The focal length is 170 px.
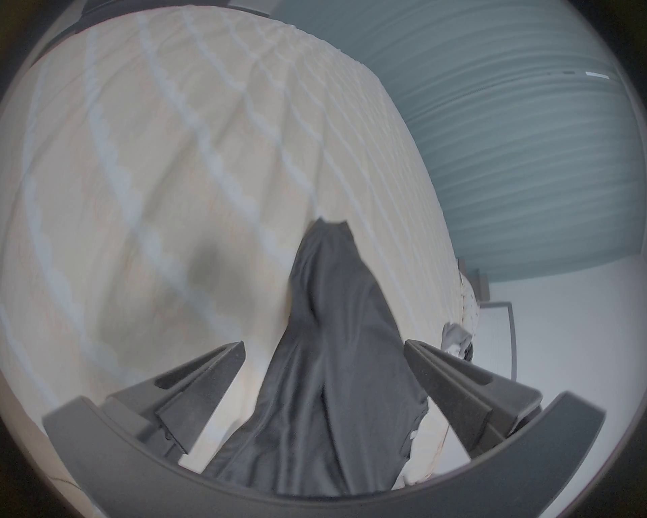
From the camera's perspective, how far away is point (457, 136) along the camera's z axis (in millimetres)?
882

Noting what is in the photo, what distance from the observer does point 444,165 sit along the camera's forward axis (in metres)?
1.058

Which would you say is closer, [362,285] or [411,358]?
[411,358]

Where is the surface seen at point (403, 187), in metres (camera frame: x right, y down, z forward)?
(0.230, -0.204, 0.453)

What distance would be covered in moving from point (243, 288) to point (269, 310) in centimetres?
2.9

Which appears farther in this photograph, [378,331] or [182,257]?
[378,331]

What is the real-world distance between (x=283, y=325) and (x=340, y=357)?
8.0cm

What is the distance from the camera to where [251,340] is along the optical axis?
128mm

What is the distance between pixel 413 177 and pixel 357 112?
347mm

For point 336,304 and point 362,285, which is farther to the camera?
point 362,285

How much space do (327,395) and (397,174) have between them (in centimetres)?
51.9

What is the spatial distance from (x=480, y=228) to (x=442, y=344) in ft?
4.083

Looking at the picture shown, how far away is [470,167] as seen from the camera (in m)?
0.960

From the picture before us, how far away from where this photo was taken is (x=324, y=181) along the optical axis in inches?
8.46

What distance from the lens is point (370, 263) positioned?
0.859ft

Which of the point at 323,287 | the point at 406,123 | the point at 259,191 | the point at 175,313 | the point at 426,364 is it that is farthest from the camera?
the point at 406,123

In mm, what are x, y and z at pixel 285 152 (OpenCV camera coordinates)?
(-41, -119, 177)

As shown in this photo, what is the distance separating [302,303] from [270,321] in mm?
34

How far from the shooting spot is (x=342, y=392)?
0.175 m

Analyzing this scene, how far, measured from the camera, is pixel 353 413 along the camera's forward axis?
0.181 m

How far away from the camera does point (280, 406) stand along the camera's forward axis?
123 millimetres

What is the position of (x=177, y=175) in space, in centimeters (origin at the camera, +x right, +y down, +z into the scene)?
(-10.9, -6.3, 10.1)

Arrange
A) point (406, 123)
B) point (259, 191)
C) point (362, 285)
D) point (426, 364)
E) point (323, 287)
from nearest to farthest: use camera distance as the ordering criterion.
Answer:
point (426, 364), point (259, 191), point (323, 287), point (362, 285), point (406, 123)
